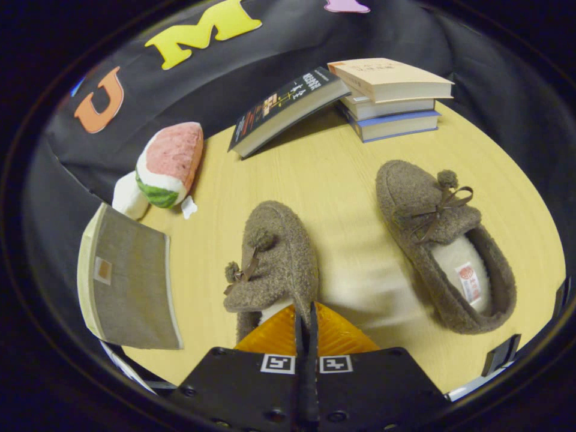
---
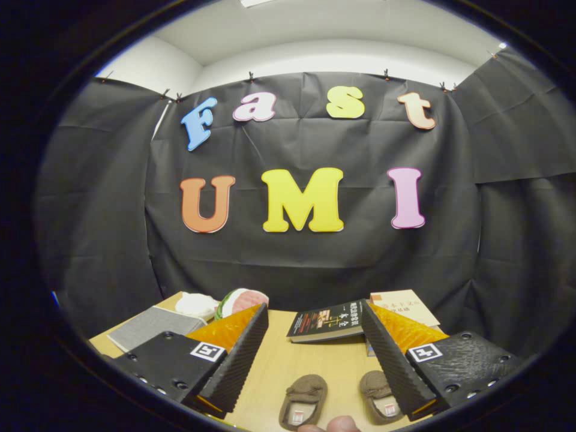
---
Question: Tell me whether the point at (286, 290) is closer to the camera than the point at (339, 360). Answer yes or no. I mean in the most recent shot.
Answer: No.

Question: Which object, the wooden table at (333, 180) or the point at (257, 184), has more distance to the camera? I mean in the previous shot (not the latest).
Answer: My answer is the point at (257, 184).

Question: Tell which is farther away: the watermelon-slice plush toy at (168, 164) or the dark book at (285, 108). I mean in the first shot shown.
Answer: The watermelon-slice plush toy is more distant.

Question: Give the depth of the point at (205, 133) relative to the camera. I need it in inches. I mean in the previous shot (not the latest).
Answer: 24.6 inches.

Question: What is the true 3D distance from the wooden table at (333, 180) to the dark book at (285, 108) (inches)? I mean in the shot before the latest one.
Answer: Straight line: 6.9 inches.

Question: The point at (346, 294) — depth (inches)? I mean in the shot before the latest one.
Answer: Its depth is about 7.1 inches.

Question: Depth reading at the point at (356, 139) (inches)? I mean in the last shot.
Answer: About 30.7 inches.

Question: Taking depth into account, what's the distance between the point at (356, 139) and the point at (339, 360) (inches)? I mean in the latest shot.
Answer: My estimate is 38.6 inches.

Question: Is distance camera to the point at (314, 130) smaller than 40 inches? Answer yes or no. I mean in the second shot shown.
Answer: Yes.

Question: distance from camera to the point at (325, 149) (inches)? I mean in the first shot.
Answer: 12.8 inches or so.

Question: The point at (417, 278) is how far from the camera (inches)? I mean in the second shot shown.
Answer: Depth: 28.5 inches.

